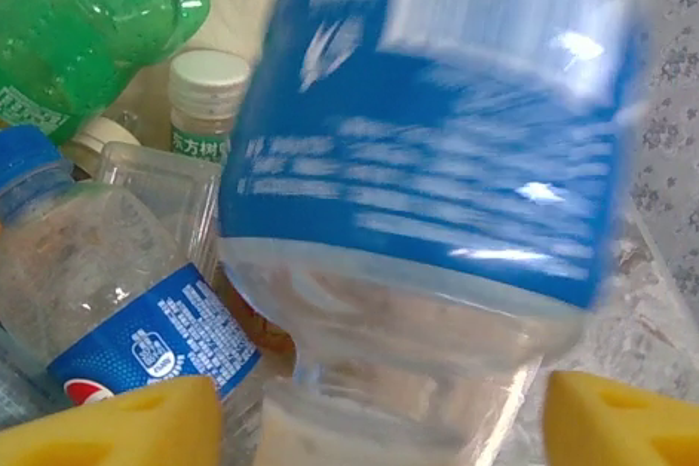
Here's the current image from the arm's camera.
[INFO] jaw tips to the blue cap at column 11, row 163 forward along the gripper's axis: 4in
[INFO] distance, fingertips to the blue label at column 437, row 126: 2in
[INFO] the blue cap at column 11, row 163 L-R distance from jaws: 5in left
